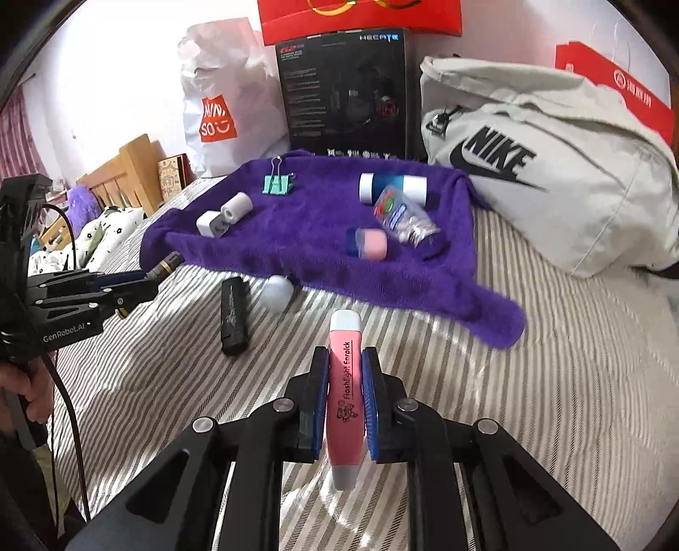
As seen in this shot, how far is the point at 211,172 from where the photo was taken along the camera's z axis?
43.3 cm

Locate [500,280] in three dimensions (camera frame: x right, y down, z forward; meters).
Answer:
(0.140, -0.008, 0.207)

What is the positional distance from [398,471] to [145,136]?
1.060m

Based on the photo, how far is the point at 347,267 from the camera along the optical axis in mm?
183

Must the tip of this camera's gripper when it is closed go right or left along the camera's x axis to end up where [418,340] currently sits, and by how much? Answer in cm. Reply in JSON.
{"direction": "right", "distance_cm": 5.0}

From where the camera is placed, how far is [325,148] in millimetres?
402

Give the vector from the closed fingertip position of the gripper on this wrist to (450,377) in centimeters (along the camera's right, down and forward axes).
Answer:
(6.8, 2.2, 2.5)

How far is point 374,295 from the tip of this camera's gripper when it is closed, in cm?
7.3

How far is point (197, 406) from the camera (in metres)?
0.150

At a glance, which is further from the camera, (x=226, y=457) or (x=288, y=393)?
(x=288, y=393)

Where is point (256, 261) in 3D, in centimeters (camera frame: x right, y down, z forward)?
(-7.7, -2.3, 21.5)

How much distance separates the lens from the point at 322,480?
0.117 meters

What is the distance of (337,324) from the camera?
0.127 meters

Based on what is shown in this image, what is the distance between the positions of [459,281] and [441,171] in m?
0.198

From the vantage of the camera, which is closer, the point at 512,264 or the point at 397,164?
the point at 512,264

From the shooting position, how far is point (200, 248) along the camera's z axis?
9.11 inches

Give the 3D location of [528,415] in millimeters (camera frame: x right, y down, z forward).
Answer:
(120, 83, 125)

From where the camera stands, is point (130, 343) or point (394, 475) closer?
point (394, 475)

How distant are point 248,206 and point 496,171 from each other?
0.295 metres

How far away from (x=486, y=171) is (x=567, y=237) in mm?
116

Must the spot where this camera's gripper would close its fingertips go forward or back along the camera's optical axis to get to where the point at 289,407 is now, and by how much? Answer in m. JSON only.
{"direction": "back", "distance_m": 0.052}

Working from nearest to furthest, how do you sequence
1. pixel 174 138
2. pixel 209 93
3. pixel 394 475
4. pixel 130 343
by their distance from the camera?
1. pixel 394 475
2. pixel 130 343
3. pixel 209 93
4. pixel 174 138

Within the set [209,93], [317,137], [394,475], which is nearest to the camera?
[394,475]

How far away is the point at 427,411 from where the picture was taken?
0.075m

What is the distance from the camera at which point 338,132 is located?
0.371m

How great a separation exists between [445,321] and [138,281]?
0.235m

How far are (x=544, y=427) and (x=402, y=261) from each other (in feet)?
0.584
